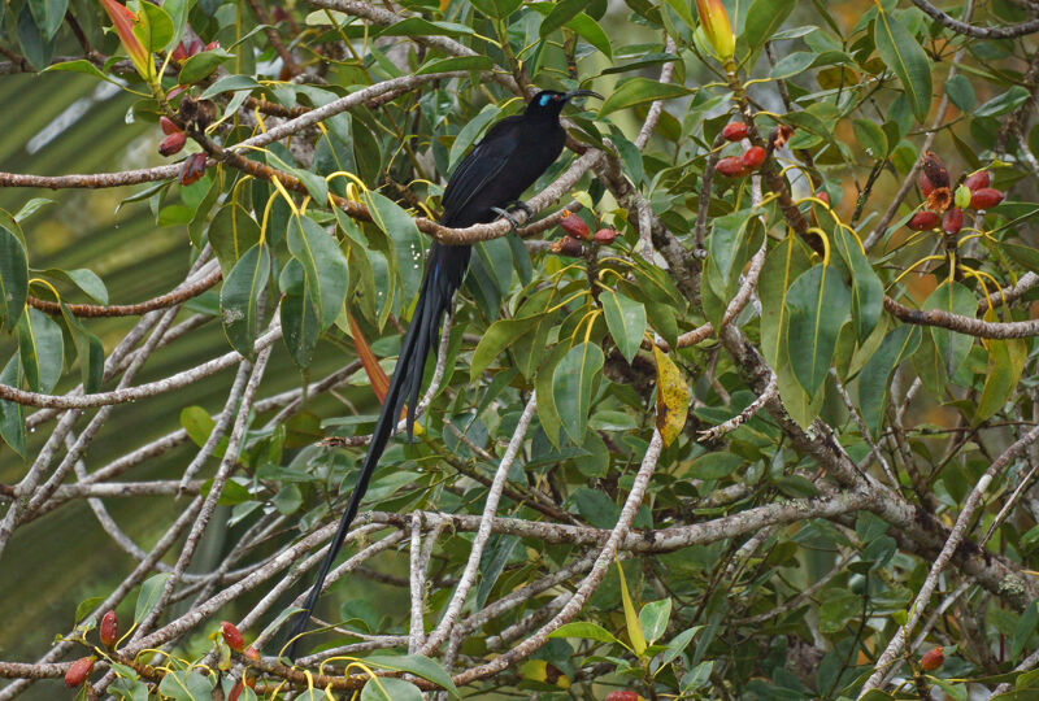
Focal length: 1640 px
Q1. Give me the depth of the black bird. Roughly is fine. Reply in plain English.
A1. Looks like 2.5m.

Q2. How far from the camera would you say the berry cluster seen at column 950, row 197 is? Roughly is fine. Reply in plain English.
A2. It's about 2.1m away.

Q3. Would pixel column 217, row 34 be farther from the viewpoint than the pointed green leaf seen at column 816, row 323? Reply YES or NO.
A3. YES

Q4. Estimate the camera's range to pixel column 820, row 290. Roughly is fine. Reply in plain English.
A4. Maybe 2.0m.

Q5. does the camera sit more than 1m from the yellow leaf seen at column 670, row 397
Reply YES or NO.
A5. YES

